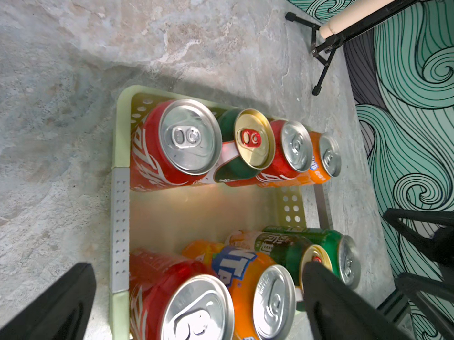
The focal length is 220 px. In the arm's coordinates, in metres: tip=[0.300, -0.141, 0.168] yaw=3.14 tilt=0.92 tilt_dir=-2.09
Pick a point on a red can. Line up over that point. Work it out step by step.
Red can: pixel (176, 144)
Where the gripper would land: (113, 243)
Offset right in the image ≈ 0.009 m
Offset up in the image ≈ 0.069 m
Image right, in the arm's axes = (cos(yaw), sin(yaw)) = (cos(3.14), sin(3.14)) = (-1.000, 0.002)
Image up, in the arm's axes = (-sin(yaw), cos(yaw)) = (-0.002, -1.000)
Move = offset right × image right + offset up × image up = 0.009 × (-1.000, 0.002) + 0.069 × (-0.002, -1.000) = (-0.009, -0.069) m
Goal = tip + move = (0.300, -0.141) + (-0.009, -0.069) = (0.291, -0.210) m
Distance to move = √((-0.009)² + (-0.069)²) = 0.070 m
Lined up to begin with (within 0.02 m)? 0.070 ≥ 0.02, so no
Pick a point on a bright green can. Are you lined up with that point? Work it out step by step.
Bright green can: pixel (338, 243)
Where the gripper would land: (113, 243)
Offset right in the image ≈ 0.217 m
Offset up in the image ≈ -0.005 m
Image right, in the arm's axes = (cos(yaw), sin(yaw)) = (cos(3.14), sin(3.14)) = (-1.000, 0.002)
Image up, in the arm's axes = (-sin(yaw), cos(yaw)) = (-0.002, -1.000)
Move = offset right × image right + offset up × image up = 0.217 × (-1.000, 0.002) + (-0.005) × (-0.002, -1.000) = (-0.217, 0.005) m
Goal = tip + move = (0.300, -0.141) + (-0.217, 0.005) = (0.083, -0.136) m
Distance to move = √((-0.217)² + 0.005²) = 0.217 m
Lined up (within 0.02 m)? 0.217 ≥ 0.02, so no
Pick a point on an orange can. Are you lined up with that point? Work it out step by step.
Orange can: pixel (258, 281)
Where the gripper would land: (113, 243)
Offset right in the image ≈ 0.081 m
Offset up in the image ≈ -0.021 m
Image right, in the arm's axes = (cos(yaw), sin(yaw)) = (cos(3.14), sin(3.14)) = (-1.000, 0.002)
Image up, in the arm's axes = (-sin(yaw), cos(yaw)) = (-0.002, -1.000)
Move = offset right × image right + offset up × image up = 0.081 × (-1.000, 0.002) + (-0.021) × (-0.002, -1.000) = (-0.081, 0.021) m
Goal = tip + move = (0.300, -0.141) + (-0.081, 0.021) = (0.219, -0.120) m
Distance to move = √((-0.081)² + 0.021²) = 0.084 m
Lined up (within 0.02 m)? 0.084 ≥ 0.02, so no
